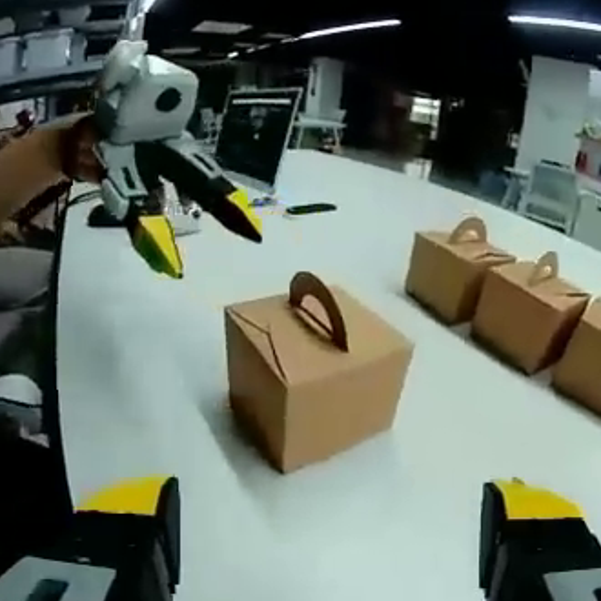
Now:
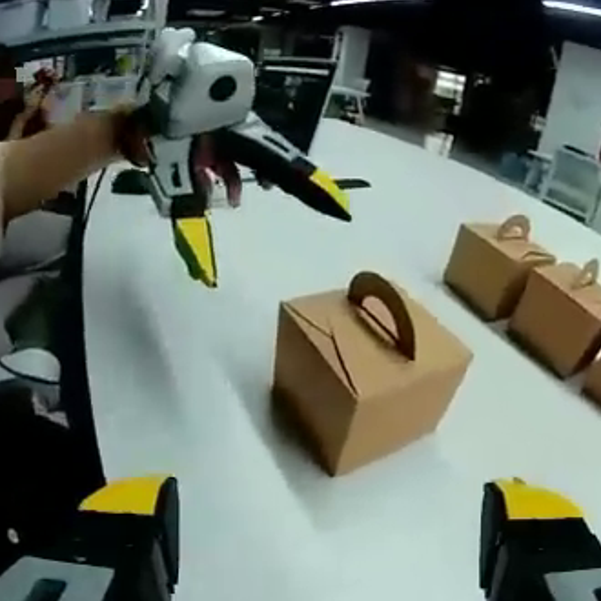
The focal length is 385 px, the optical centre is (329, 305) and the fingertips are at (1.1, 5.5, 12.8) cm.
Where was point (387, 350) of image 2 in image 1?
[322, 343]
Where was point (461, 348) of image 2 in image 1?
[400, 339]
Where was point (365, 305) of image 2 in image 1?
[303, 304]
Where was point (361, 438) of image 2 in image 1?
[302, 430]
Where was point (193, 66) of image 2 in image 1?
[143, 76]
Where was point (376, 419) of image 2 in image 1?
[314, 410]
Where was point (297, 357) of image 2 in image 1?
[241, 359]
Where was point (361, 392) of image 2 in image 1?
[290, 379]
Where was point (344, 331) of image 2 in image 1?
[281, 327]
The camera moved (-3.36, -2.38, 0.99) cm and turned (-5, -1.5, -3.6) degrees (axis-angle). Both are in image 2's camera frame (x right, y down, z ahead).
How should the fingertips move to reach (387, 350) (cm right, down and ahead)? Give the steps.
In image 1: (322, 343)
Lens distortion: small
With the camera's turn undone = (322, 343) rotated by (5, 1.5, 3.6) degrees = (331, 309)
Shift in x = 331 − 387 = -56 px
Pixels from centre = 331 − 329 = 2 px
Depth = (focal length × move right − pixels from centre × move ahead) / shift = (385 × (-3.36) − 2 × 0.99) / (-56) = (-1293.6 − 1.98) / (-56) = -1295.58 / (-56) = 23.1 cm
Right of the camera = (x − centre x) × depth / focal length = (387 − 329) × 23.1 / 385 = 3.5 cm
Down from the camera = (y − centre y) × depth / focal length = (350 − 305) × 23.1 / 385 = 2.7 cm
Offset = (right, down, depth) − fingertips = (3.5, 2.7, 23.1) − (1.1, 5.5, 12.8) = (2.4, -2.8, 10.3) cm
Between the fingers? no
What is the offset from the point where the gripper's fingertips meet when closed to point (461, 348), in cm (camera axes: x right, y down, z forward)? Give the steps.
In image 1: (400, 339)
Lens distortion: too large to triangulate
Depth by eye ≈ 24.2 cm
Right of the camera ≈ 8.7 cm
Down from the camera ≈ 2.9 cm
Offset = (right, down, depth) − fingertips = (8.7, 2.9, 24.2) − (1.1, 5.5, 12.8) = (7.6, -2.6, 11.4) cm
Between the fingers? no
